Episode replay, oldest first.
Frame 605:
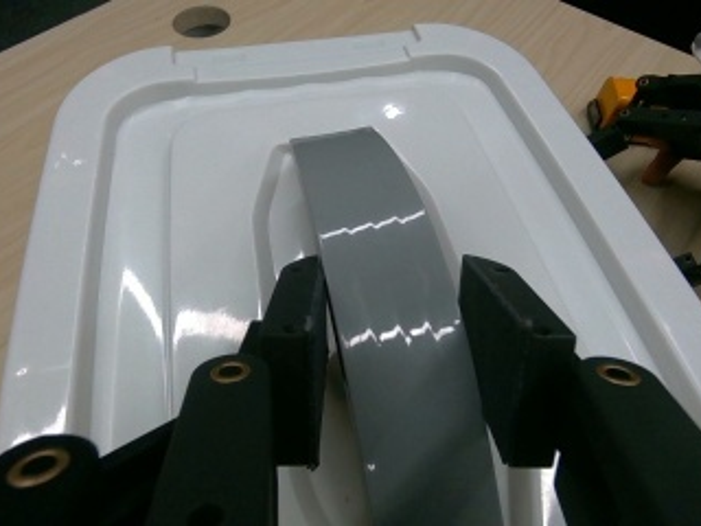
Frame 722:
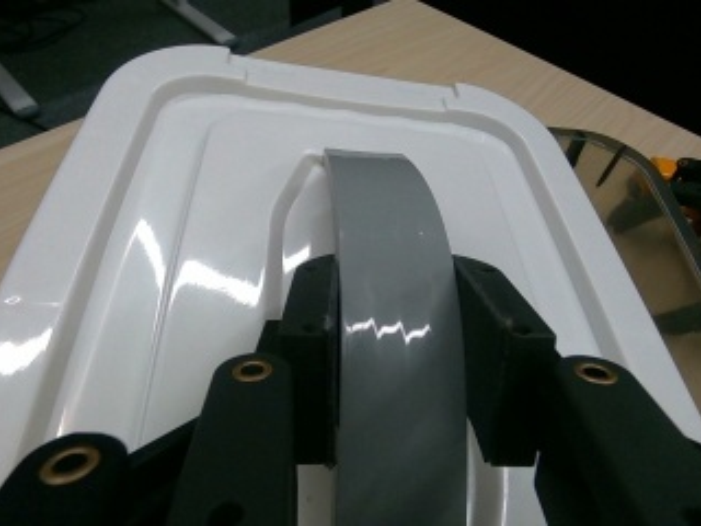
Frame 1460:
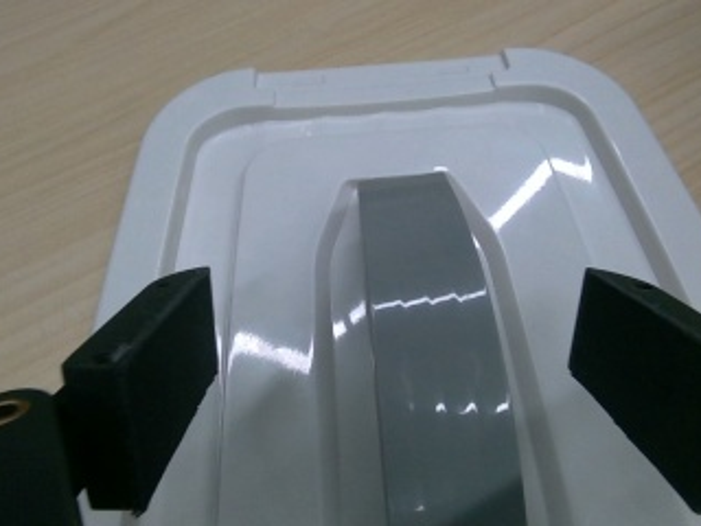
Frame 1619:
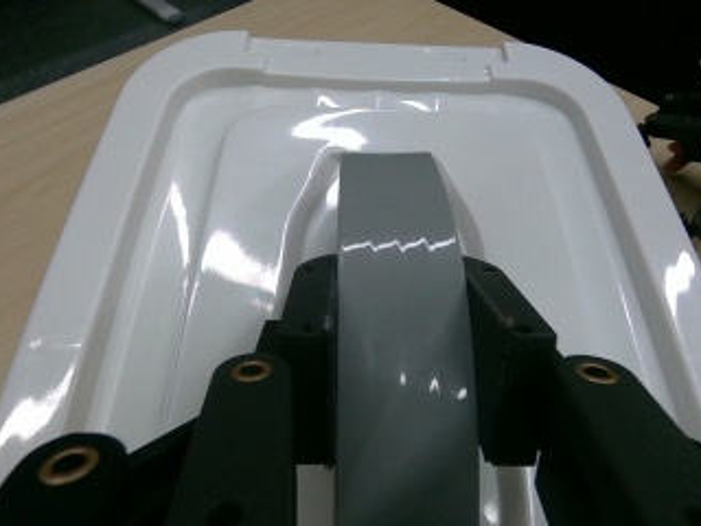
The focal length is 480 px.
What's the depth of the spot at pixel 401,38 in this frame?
The camera is 51.8 centimeters from the spot at pixel 401,38.
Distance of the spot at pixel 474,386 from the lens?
The depth is 8.1 centimeters.
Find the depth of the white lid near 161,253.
Close to 12.2 centimeters.
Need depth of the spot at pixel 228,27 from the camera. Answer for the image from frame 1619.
49.7 centimeters from the camera.
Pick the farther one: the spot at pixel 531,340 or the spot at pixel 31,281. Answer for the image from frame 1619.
Farther: the spot at pixel 31,281
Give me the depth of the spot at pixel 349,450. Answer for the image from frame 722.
8.0 centimeters from the camera.
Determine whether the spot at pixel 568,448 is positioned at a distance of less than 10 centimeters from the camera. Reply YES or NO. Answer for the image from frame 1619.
YES.
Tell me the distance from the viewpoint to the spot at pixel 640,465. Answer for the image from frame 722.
It's about 5.3 centimeters away.
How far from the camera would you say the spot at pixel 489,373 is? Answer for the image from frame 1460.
Roughly 9.3 centimeters.
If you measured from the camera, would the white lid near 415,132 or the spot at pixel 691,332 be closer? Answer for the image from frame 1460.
That would be the spot at pixel 691,332.
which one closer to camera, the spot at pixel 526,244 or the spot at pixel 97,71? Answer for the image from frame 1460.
The spot at pixel 526,244 is in front.
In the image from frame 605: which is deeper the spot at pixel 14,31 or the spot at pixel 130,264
The spot at pixel 14,31 is further.
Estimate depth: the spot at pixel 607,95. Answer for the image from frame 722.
The camera is 53.8 centimeters from the spot at pixel 607,95.
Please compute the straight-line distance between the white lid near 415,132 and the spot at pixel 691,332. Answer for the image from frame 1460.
Around 11.7 centimeters.
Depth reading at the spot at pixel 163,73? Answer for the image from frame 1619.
The camera is 16.0 centimeters from the spot at pixel 163,73.
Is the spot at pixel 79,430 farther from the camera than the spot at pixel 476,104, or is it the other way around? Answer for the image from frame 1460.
The spot at pixel 476,104 is farther.
